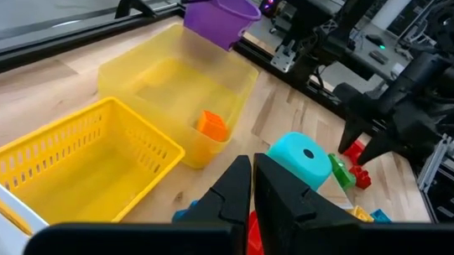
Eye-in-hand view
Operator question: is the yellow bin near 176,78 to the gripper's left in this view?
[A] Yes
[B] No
[A] Yes

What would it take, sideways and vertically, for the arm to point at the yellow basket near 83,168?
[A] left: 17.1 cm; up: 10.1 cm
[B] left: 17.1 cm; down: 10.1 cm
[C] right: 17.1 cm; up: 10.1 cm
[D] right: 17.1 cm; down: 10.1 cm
[B] left: 17.1 cm; down: 10.1 cm

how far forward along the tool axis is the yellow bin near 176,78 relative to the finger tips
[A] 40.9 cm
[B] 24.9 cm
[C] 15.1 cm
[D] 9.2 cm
[A] 40.9 cm

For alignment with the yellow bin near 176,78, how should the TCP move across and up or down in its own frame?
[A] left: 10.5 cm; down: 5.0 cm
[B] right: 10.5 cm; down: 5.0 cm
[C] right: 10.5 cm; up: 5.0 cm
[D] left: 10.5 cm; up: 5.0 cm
[A] left: 10.5 cm; down: 5.0 cm

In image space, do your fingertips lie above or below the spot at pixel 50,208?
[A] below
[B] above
[B] above

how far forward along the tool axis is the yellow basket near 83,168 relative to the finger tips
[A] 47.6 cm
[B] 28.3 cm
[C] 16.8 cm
[C] 16.8 cm

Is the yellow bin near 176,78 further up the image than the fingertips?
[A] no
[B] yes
[B] yes

